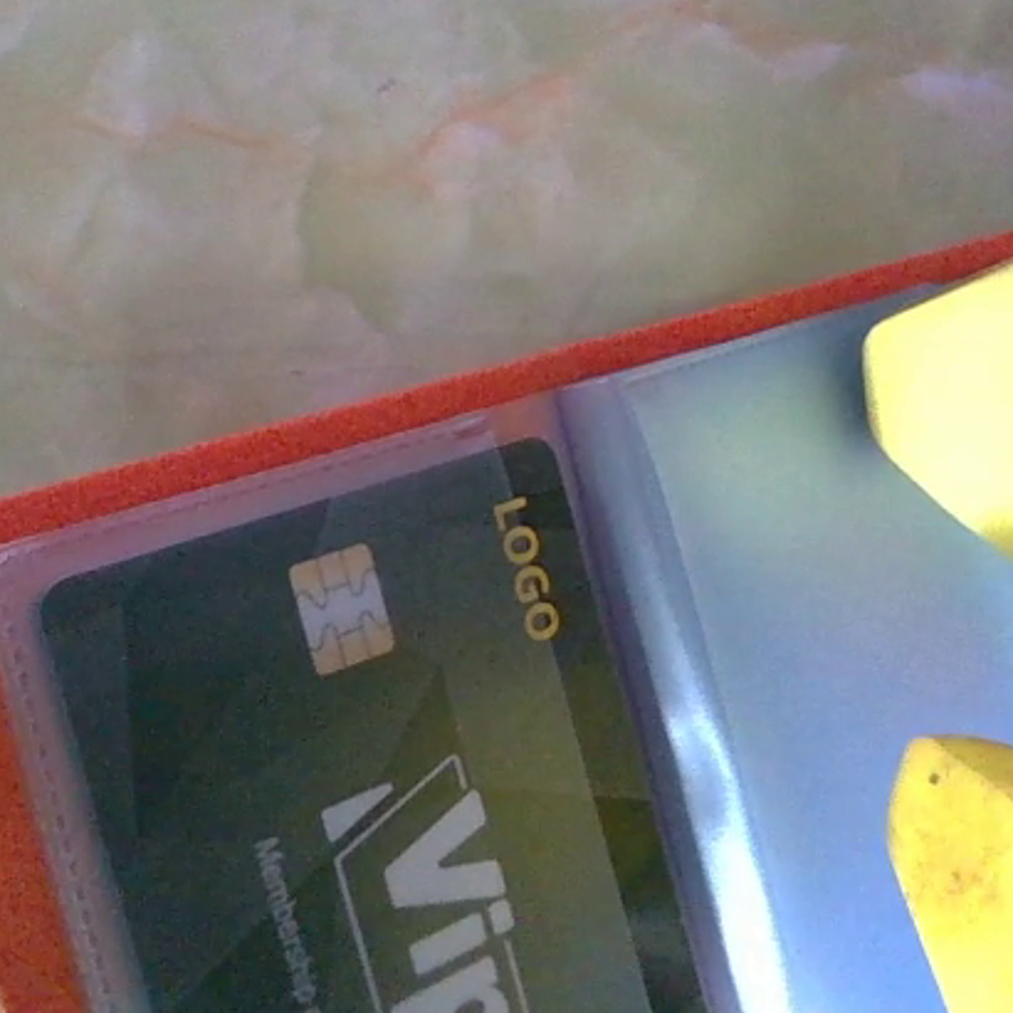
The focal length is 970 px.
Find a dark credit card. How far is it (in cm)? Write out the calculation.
Pixel: (359, 757)
Opposite edges: (110, 865), (629, 720)
Size in the image = √((629 - 110)² + (865 - 720)²) = 539 px
Real size ≈ 5.4 cm
Depth = focal length · real size / size in the image = 970 · 5.4 / 539 = 9.7 cm
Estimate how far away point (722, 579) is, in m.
0.108
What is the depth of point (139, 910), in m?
0.083
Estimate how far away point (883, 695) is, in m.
0.111
